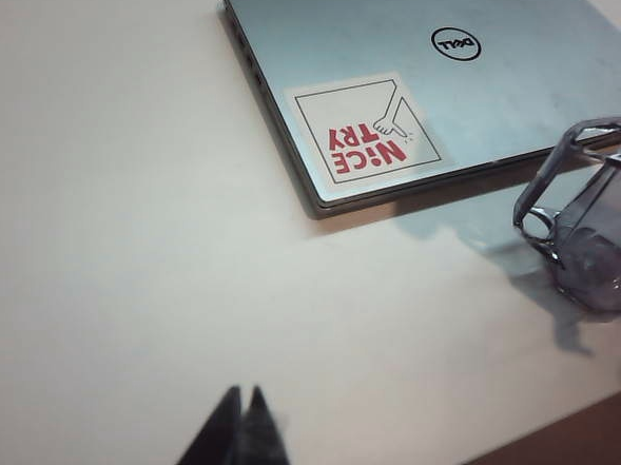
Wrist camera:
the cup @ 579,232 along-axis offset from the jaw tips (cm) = 16
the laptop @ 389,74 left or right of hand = right
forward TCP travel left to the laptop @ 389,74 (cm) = 30
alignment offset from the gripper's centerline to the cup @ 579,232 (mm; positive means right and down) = [166, 59]
